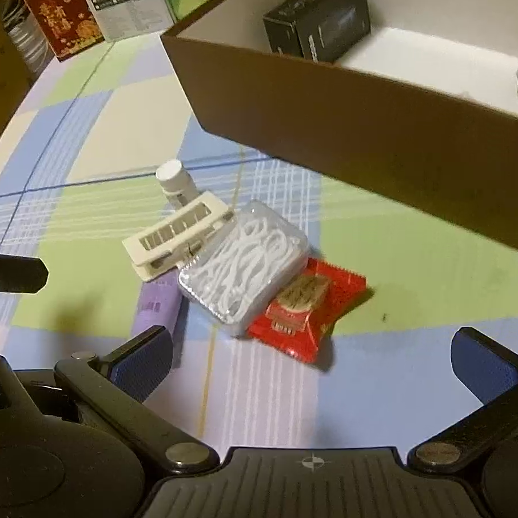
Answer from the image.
Prompt: After rotating the image 180 degrees, does the small bottle at <178, 184> appear to the left of the red packet at <295, 321>?
Response: no

Prompt: In standard pixel coordinates, does the small bottle at <178, 184> have a larger x-coordinate than the red packet at <295, 321>?
Response: no

